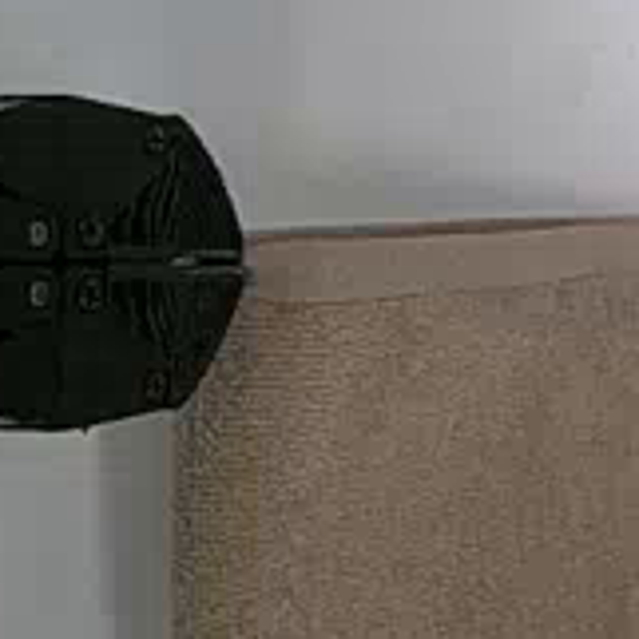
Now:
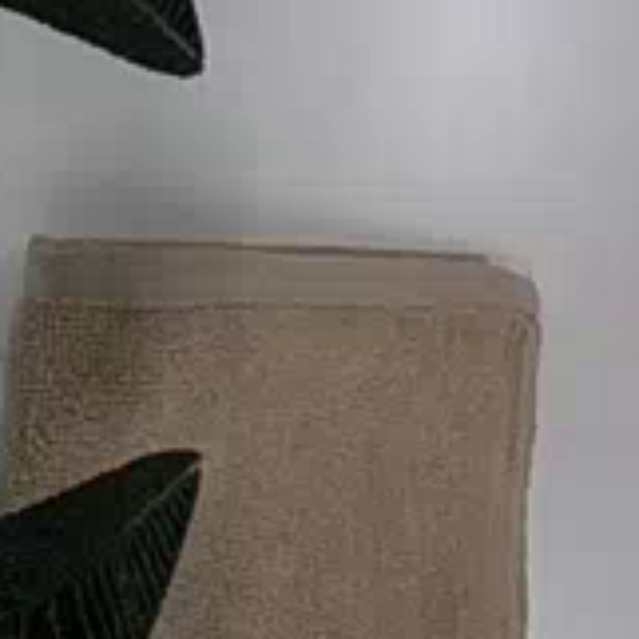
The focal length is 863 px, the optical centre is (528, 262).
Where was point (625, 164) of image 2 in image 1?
out of view
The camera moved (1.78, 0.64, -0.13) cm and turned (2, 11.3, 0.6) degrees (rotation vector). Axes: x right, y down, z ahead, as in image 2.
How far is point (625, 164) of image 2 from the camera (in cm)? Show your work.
Match in image 1: out of view, so can't triangulate
Estimated depth ≈ 36.7 cm
